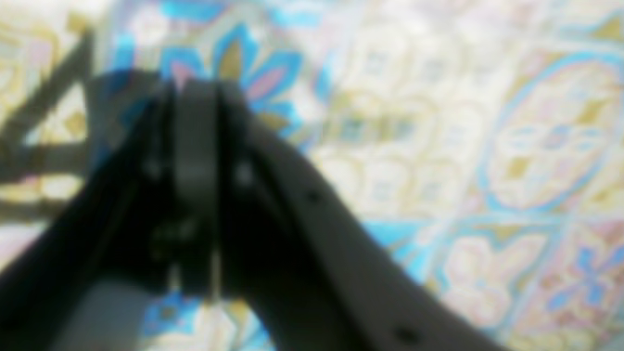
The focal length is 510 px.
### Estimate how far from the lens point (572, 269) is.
35.1 cm

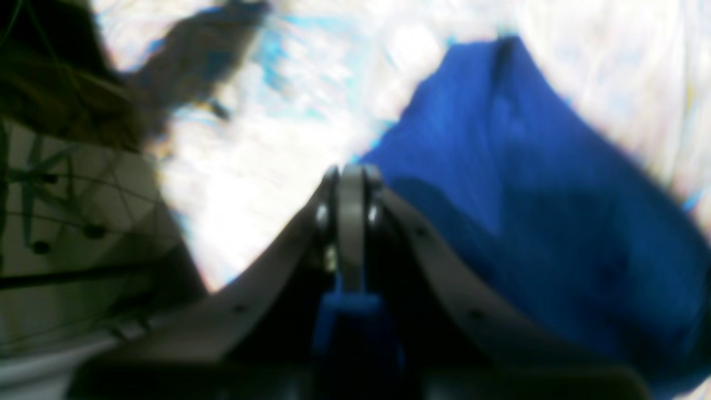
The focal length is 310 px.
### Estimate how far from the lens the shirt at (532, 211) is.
15.7 cm

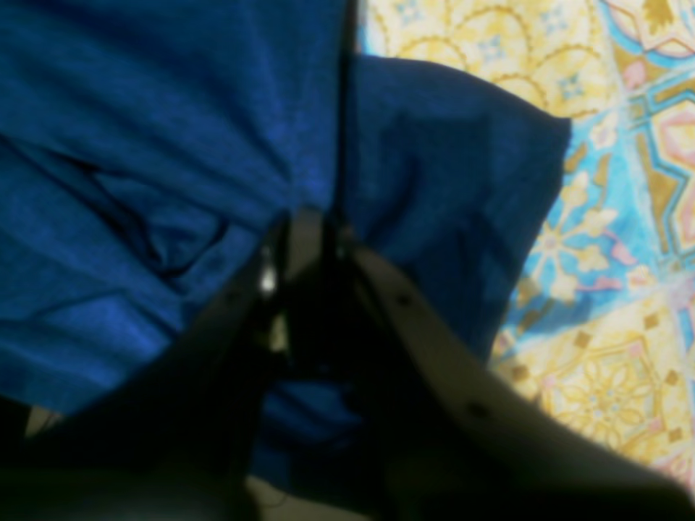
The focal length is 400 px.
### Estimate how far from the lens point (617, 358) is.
21.1 cm

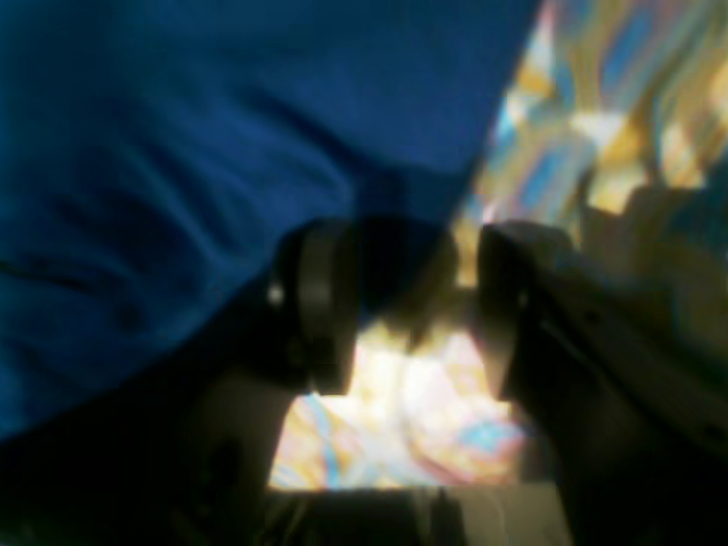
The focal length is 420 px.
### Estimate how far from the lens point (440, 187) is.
12.9 cm

